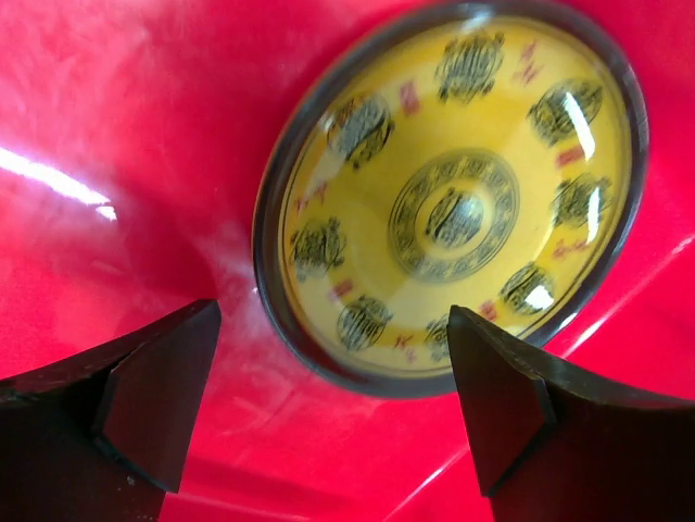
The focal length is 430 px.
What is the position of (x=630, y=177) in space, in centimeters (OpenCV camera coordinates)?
(11.7, -3.6, 17.5)

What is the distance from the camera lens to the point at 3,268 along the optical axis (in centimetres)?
13.2

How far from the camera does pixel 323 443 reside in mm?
213

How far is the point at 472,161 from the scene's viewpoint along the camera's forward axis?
153 mm

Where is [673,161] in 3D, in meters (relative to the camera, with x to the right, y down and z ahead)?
(0.141, -0.045, 0.182)

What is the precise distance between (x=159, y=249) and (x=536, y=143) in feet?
0.456

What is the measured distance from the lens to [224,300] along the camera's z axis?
0.158 meters

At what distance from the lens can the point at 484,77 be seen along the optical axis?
0.453 ft

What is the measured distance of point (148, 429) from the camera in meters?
0.100

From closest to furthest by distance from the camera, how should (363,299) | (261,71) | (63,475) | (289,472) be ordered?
(63,475), (261,71), (363,299), (289,472)

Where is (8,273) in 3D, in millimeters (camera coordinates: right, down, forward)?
(-107, 3, 133)

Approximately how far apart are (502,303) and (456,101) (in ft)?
0.305

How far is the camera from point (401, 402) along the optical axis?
21.5 centimetres

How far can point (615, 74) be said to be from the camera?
0.150 metres

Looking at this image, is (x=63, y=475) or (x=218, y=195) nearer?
(x=63, y=475)

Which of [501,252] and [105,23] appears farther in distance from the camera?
[501,252]

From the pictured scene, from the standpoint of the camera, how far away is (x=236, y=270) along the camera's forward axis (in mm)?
154

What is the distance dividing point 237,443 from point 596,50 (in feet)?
0.699

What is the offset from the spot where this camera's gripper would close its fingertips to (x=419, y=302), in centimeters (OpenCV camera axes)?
(3.6, -0.1, 2.8)

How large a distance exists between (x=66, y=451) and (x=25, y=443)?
10 millimetres

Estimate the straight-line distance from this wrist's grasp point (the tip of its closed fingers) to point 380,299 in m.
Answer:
0.028

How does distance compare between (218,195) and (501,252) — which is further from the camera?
(501,252)

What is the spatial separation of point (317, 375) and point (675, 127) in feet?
0.600

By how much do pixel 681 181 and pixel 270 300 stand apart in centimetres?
18.8

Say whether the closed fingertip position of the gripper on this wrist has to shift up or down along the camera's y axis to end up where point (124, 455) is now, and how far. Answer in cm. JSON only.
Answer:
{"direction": "down", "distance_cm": 2.4}

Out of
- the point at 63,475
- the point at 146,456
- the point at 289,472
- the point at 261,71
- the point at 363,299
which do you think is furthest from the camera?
the point at 289,472

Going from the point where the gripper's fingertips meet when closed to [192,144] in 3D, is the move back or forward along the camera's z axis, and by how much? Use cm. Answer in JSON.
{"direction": "back", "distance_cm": 2.0}
